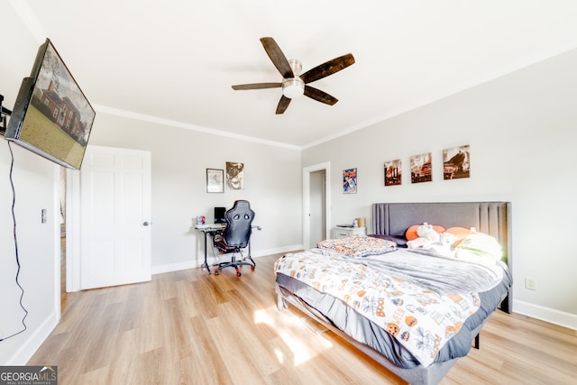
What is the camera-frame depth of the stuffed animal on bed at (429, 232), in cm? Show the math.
Opposite edges: (416, 232), (439, 233)
True span across the line of sight ≈ 28.3 cm
Span in pixels = √((439 − 416)² + (233 − 232)²) = 23 px
Focal length ≈ 210 px
Depth = focal length × true span / span in pixels = 210 × 28.3 / 23 = 258.4 cm
